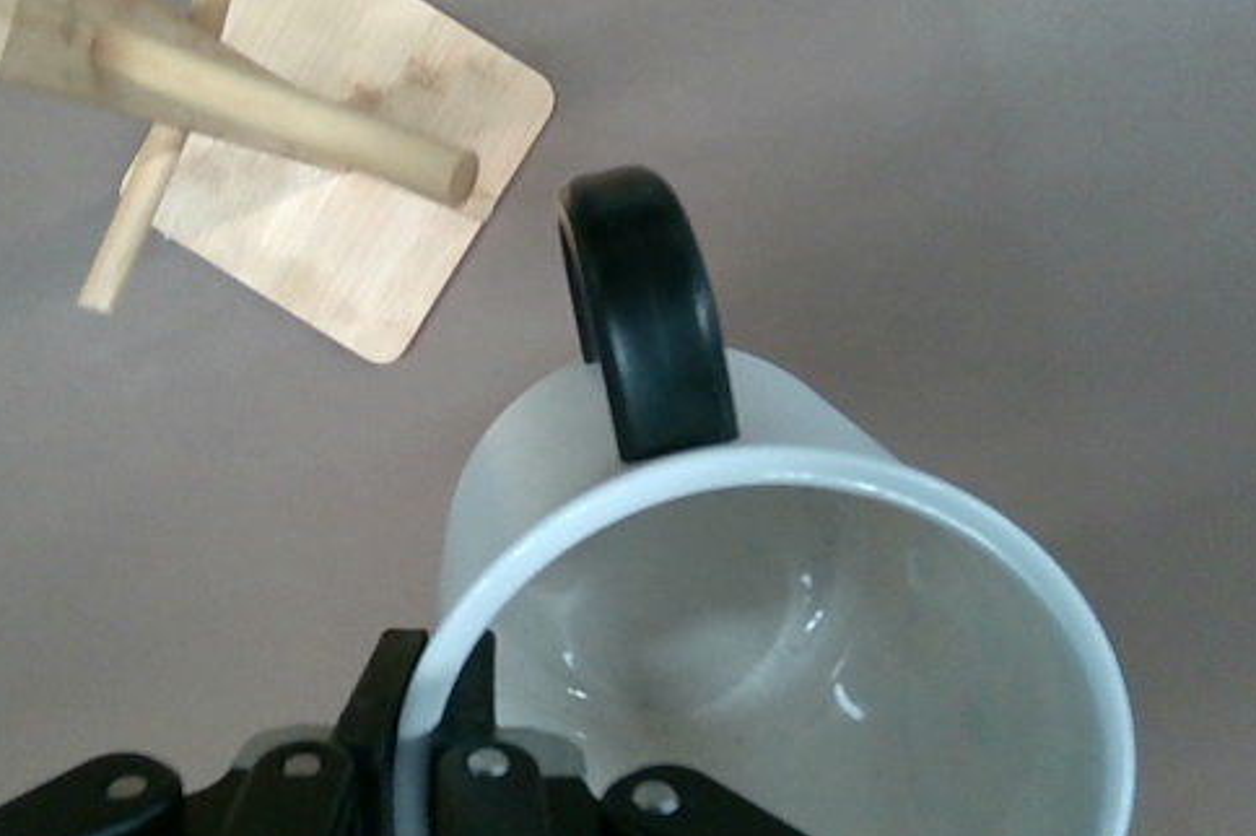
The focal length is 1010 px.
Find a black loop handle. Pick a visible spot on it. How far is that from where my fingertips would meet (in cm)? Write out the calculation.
Where the fingertips would meet: pixel (427, 721), depth ~ 16.4 cm
Black loop handle: pixel (647, 318), depth ~ 12.9 cm
Forward = object depth - fingertip depth = 12.9 - 16.4 = -3.5 cm
Right of the fingertips ~ 3.0 cm
Down from the fingertips ~ -6.5 cm
Straight-line distance = sqrt(forward**2 + right**2 + down**2) = sqrt((-3.5)**2 + 3.0**2 + (-6.5)**2) = 8.0 cm
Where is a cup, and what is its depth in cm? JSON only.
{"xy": [717, 588], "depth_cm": 20.8}
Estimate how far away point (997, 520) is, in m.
0.127
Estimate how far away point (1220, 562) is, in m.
0.505
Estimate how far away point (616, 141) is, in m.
0.492
